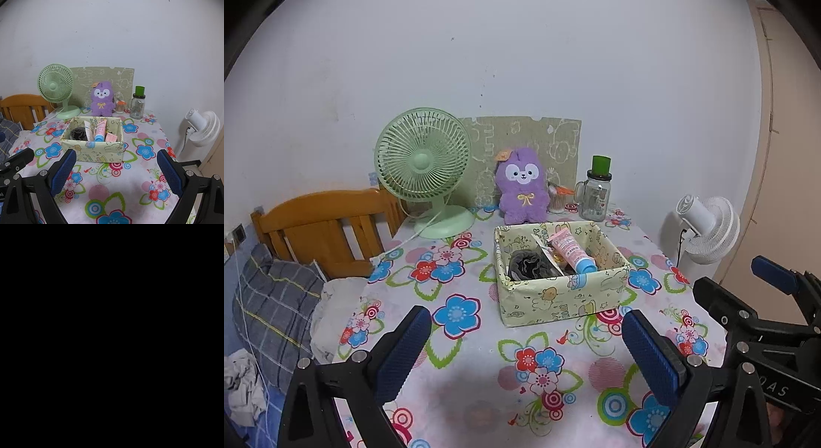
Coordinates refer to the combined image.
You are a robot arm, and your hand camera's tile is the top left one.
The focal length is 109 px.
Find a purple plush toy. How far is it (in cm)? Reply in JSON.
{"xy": [101, 102], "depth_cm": 60.9}
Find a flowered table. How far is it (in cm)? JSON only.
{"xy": [117, 186], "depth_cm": 27.5}
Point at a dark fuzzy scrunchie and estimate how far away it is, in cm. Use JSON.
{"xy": [78, 134], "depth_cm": 34.6}
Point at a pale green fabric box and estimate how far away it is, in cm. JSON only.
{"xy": [96, 149], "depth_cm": 30.6}
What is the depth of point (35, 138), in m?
0.421
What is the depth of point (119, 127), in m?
0.394
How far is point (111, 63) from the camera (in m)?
0.612
